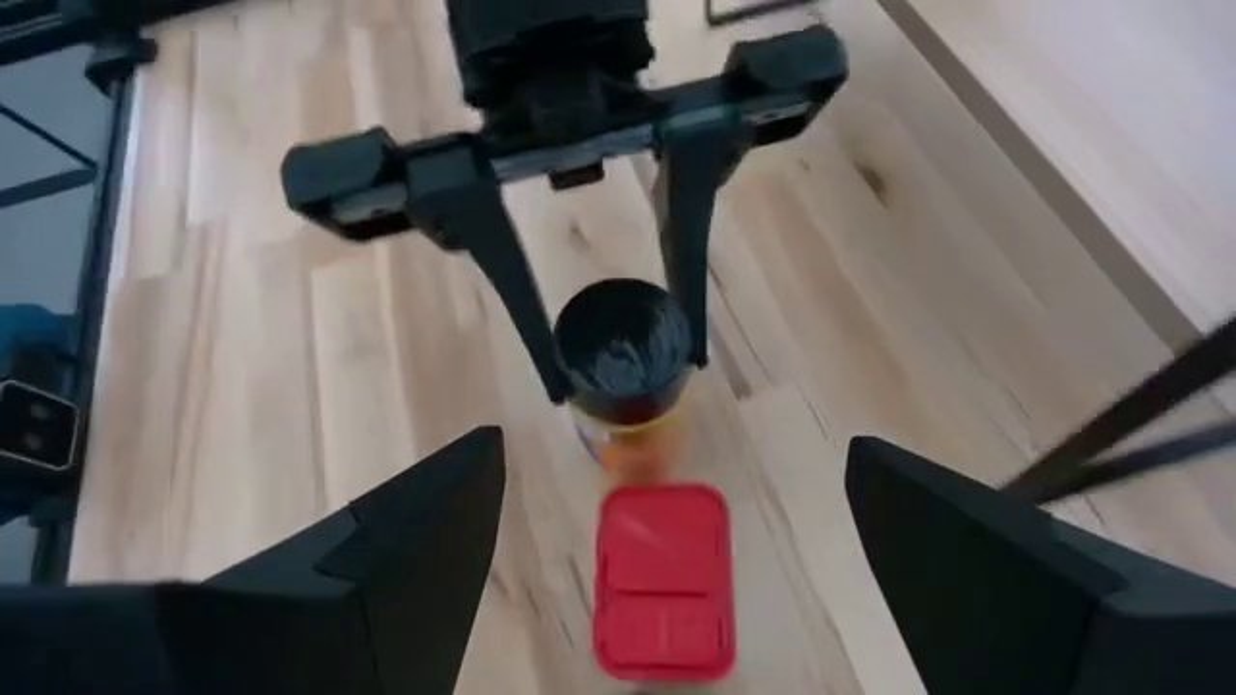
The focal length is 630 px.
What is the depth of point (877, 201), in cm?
38.5
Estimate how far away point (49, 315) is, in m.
0.409
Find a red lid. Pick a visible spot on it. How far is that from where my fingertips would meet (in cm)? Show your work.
Where the fingertips would meet: pixel (681, 459), depth ~ 10.9 cm
Red lid: pixel (663, 618), depth ~ 21.1 cm
Ahead = object depth - fingertip depth = 21.1 - 10.9 = 10.2 cm
Right of the fingertips ~ 0.4 cm
Down from the fingertips ~ 7.1 cm
Distance = sqrt(ahead**2 + right**2 + down**2) = sqrt(10.2**2 + 0.4**2 + 7.1**2) = 12.4 cm
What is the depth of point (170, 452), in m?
0.356
